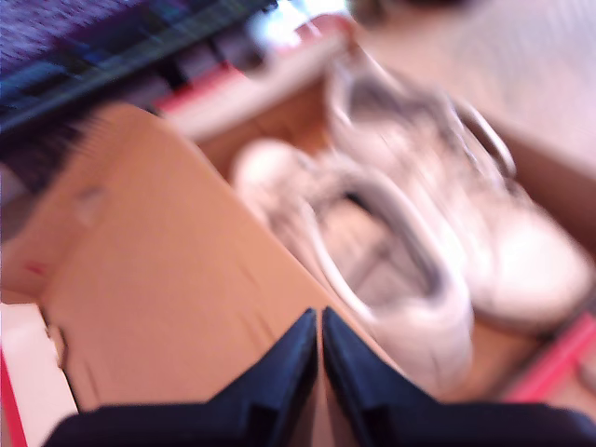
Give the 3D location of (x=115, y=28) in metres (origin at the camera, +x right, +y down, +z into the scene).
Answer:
(-0.172, -0.182, 0.377)

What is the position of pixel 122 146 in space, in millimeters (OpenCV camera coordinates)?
(-158, -73, 361)

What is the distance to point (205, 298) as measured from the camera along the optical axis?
0.895 ft

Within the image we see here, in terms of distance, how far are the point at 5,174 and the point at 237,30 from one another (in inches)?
12.21

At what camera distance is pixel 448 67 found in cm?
53.2

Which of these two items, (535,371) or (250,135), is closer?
(535,371)

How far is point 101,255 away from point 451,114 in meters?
0.323

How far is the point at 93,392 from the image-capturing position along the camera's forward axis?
0.996 feet

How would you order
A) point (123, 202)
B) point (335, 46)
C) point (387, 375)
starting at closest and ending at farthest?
point (387, 375), point (123, 202), point (335, 46)

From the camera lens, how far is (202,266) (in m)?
0.281

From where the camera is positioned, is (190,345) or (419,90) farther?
(419,90)

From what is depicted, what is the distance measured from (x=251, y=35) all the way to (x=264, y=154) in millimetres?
147

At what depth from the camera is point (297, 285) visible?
0.787ft

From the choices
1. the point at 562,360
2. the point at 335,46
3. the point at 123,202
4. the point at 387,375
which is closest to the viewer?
the point at 387,375

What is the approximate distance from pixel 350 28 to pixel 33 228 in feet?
1.161

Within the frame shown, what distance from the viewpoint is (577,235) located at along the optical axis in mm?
357

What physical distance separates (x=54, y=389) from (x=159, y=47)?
312 mm

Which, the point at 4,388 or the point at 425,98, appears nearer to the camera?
the point at 4,388

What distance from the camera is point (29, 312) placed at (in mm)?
357

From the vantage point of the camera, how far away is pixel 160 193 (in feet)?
1.059

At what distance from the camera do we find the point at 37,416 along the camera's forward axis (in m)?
0.283

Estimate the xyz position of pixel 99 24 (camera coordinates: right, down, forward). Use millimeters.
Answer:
(-182, -181, 368)

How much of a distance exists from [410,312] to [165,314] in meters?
0.164
